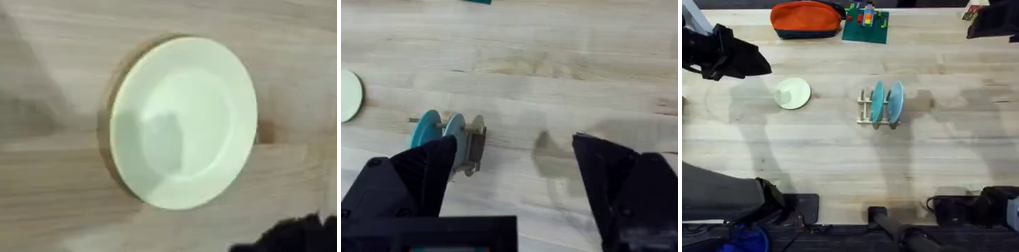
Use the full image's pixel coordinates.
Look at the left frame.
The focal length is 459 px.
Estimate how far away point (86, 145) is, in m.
0.274
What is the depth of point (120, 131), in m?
0.282
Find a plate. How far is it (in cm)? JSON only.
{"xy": [183, 121], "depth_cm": 30.6}
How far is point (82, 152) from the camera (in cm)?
27.4
